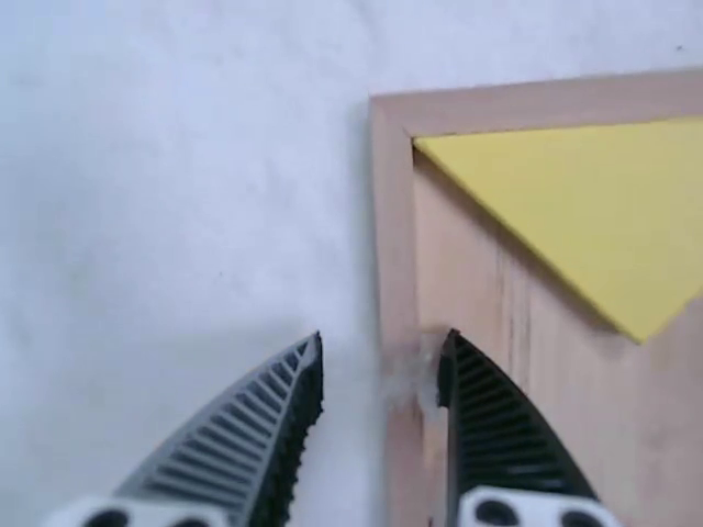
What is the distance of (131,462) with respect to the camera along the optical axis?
0.143 meters

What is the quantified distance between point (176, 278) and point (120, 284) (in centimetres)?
1.5

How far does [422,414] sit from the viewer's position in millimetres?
126

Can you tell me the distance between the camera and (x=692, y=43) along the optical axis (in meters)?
0.105

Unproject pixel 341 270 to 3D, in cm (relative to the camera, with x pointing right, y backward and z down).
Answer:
(0.0, -12.5, 0.3)

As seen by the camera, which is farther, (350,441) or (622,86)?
(350,441)

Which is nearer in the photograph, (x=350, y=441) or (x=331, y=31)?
(x=331, y=31)

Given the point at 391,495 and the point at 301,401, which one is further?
the point at 391,495

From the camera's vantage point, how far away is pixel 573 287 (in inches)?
4.42

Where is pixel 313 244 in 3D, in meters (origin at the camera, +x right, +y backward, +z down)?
(-0.007, -0.124, -0.003)

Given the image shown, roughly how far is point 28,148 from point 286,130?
6.6cm

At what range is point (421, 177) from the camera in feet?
0.370

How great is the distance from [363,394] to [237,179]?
6.4 centimetres

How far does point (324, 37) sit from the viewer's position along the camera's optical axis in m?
0.113

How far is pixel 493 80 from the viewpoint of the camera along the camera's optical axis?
0.110 meters

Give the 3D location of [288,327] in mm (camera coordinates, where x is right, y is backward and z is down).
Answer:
(-13, -129, 18)

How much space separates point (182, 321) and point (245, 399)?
0.123 feet

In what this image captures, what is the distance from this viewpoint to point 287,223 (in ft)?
0.404

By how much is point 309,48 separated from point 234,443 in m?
0.085

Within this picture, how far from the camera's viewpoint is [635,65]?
10.6cm

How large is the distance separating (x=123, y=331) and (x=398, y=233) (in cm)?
7.8
